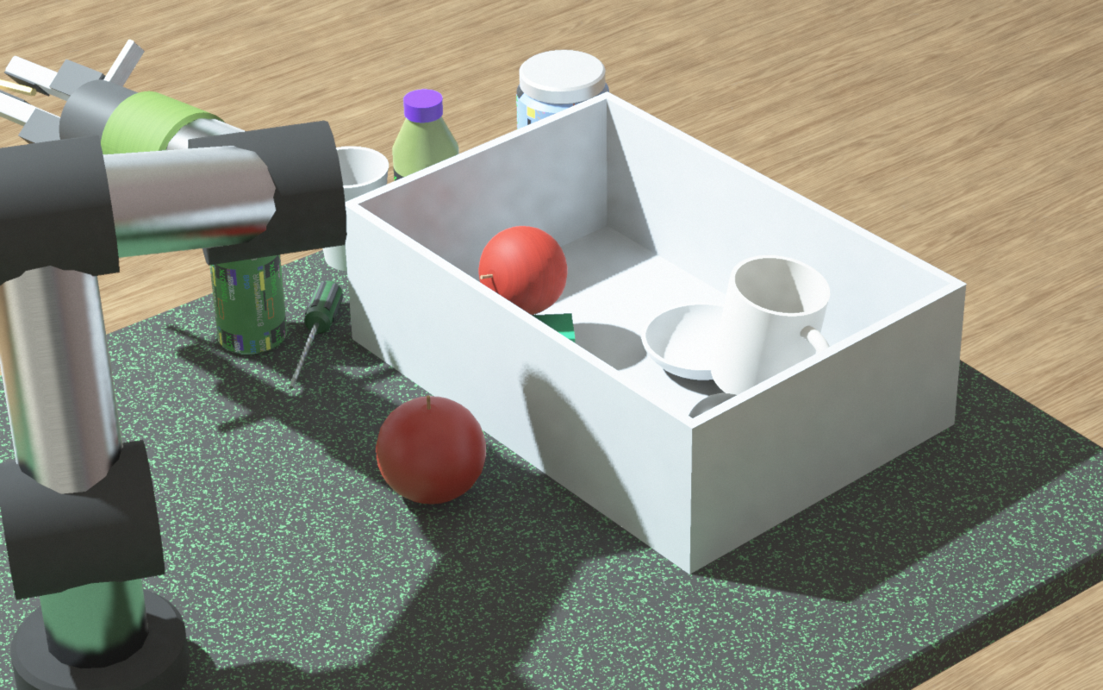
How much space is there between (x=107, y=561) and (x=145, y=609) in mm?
78

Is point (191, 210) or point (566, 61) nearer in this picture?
point (191, 210)

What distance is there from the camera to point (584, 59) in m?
2.056

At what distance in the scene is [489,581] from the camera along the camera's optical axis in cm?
170.0

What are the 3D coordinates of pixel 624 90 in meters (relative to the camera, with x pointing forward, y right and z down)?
(4.051, 0.116, -0.404)

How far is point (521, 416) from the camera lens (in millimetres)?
1794

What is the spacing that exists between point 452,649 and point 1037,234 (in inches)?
86.34

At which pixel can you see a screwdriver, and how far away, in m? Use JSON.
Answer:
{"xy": [320, 316], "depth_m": 1.939}

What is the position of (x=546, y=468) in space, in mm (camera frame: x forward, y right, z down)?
(1795, -3, 87)

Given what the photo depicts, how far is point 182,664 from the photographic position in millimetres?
1605

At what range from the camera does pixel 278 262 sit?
1.903 m

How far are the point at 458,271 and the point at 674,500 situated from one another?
0.797 feet

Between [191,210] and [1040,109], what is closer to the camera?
[191,210]

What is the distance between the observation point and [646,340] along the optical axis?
74.65 inches

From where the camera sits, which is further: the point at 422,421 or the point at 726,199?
the point at 726,199

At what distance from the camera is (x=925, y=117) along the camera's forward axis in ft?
12.993

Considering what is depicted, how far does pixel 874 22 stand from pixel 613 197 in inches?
89.55

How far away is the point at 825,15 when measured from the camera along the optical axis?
4259mm
